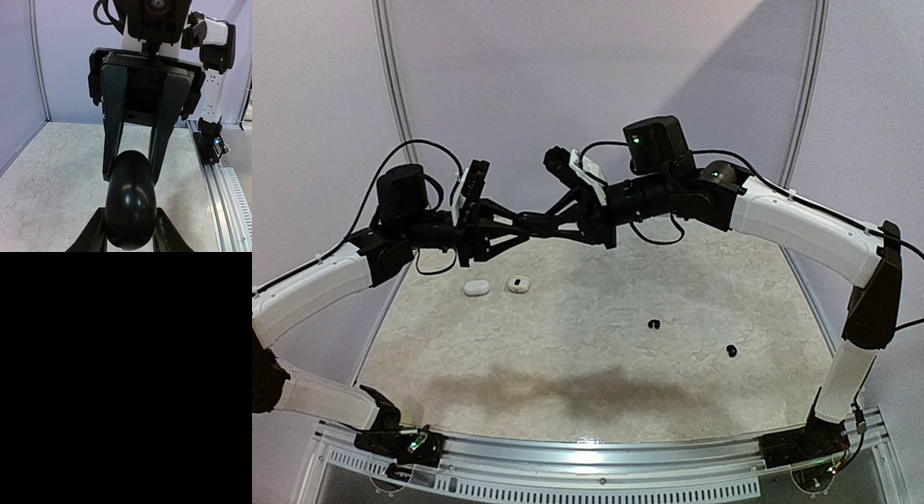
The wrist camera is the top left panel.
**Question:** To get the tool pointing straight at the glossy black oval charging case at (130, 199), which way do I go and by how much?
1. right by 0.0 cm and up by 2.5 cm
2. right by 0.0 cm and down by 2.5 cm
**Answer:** 1.

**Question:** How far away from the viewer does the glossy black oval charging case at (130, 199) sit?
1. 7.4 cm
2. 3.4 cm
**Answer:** 1.

